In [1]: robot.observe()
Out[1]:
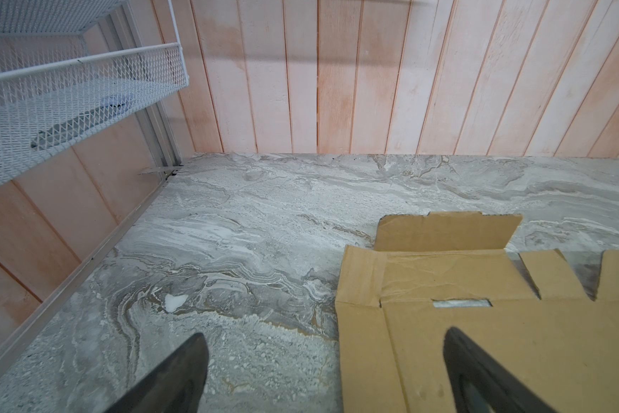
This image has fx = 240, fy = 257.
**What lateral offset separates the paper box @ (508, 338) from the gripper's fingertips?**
Right 0.163 m.

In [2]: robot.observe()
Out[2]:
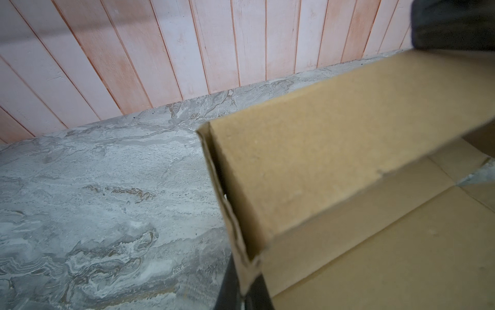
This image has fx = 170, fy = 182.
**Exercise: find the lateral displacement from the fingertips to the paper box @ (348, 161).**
Right 0.034 m.

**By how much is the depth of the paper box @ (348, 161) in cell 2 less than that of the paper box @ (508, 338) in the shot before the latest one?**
0.155 m.

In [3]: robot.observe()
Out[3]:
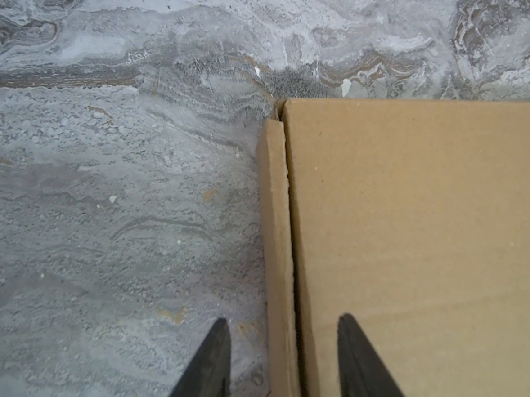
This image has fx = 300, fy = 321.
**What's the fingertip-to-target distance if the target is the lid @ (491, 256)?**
0.129 m.

